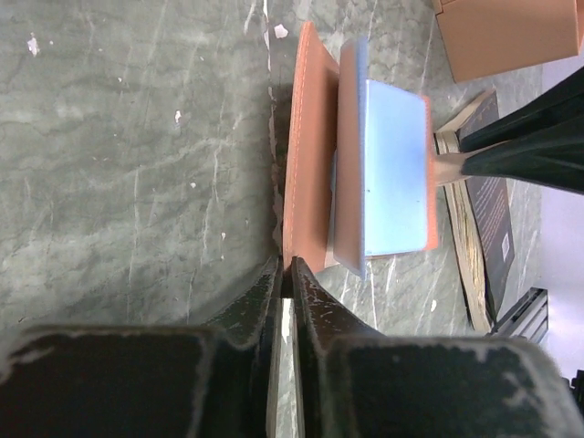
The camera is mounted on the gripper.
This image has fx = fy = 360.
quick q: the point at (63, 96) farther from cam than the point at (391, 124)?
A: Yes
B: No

B

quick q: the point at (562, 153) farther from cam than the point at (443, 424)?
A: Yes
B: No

A

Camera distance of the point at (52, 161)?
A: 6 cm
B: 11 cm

B

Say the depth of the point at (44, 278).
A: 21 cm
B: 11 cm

B

